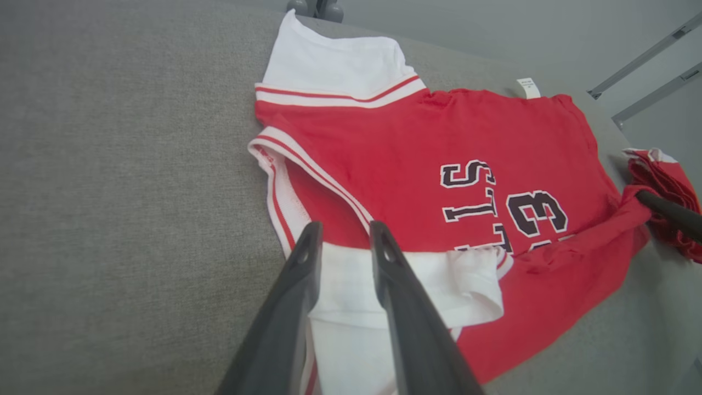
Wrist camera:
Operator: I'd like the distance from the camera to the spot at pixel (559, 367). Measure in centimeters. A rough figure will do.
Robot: 20 cm.
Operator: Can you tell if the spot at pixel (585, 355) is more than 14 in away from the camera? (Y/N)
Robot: N.
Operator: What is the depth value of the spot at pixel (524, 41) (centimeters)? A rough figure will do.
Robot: 71 cm.
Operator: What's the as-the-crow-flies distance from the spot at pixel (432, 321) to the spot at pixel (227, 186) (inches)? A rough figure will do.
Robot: 6 in.
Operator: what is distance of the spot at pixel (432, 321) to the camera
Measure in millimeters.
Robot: 64 mm.
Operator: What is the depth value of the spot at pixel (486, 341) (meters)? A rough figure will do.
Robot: 0.17 m.
